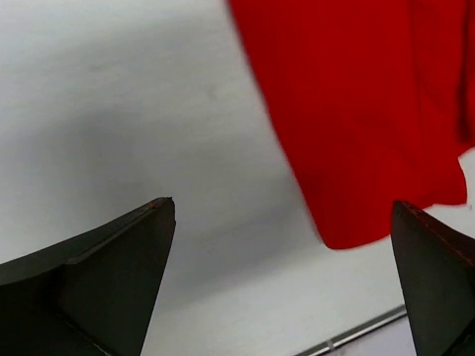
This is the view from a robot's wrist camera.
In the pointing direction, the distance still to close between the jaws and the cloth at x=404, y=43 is 3.5 in.
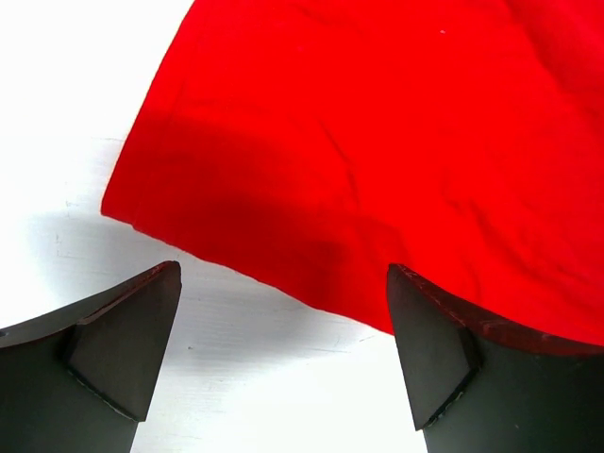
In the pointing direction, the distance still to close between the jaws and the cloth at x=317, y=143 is 2.6 in.
